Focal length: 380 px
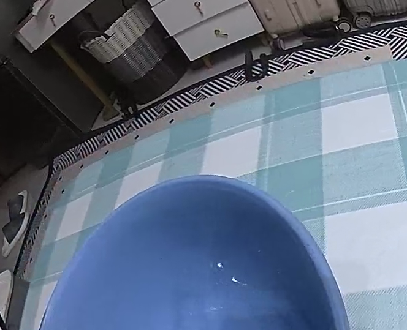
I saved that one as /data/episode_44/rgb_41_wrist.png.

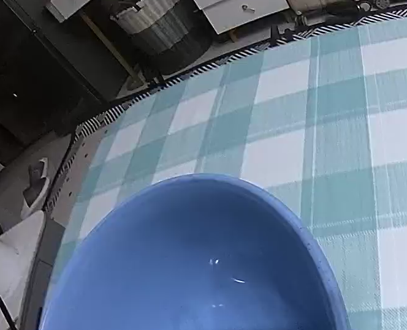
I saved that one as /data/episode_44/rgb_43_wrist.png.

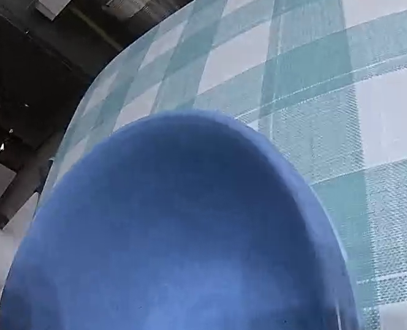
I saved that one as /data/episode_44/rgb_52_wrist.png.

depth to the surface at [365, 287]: 5.9 inches
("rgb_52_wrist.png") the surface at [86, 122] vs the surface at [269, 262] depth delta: 17.1 inches
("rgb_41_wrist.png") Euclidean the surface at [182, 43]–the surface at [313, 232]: 54.0 inches
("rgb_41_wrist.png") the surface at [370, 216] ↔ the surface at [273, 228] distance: 7.3 inches
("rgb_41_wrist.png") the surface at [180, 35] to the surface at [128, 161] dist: 41.9 inches
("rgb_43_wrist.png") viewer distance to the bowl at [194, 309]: 7.4 inches
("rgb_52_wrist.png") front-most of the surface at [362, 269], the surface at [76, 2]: the surface at [362, 269]
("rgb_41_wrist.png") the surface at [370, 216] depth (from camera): 11.4 inches
